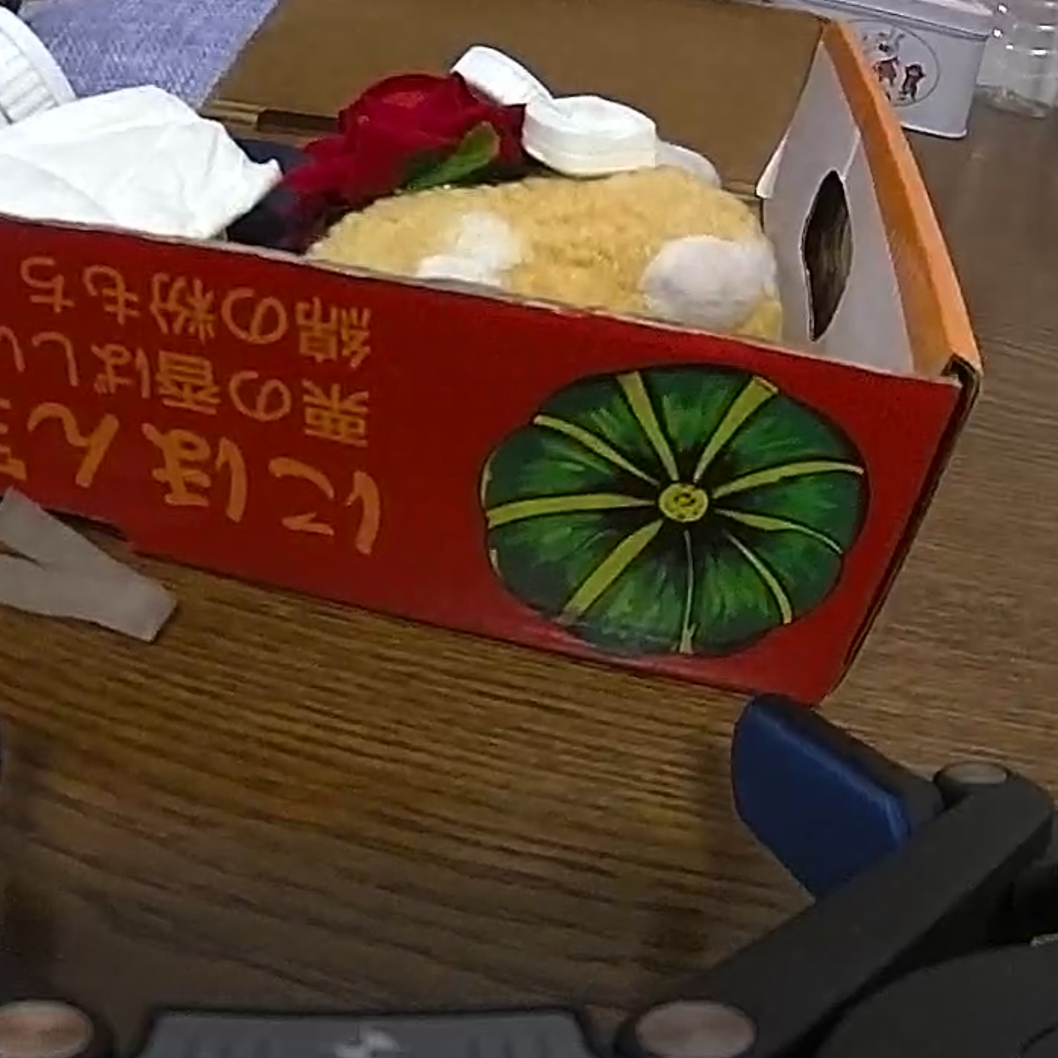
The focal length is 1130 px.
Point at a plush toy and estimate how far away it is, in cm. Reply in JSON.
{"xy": [673, 247], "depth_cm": 20.7}
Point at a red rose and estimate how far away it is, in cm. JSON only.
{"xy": [422, 131], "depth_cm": 22.9}
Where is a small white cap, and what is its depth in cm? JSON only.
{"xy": [0, 49], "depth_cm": 25.3}
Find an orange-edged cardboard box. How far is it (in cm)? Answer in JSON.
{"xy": [597, 487], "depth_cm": 17.0}
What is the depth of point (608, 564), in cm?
17.8
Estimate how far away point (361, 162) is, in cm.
23.5
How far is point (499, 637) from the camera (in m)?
0.195
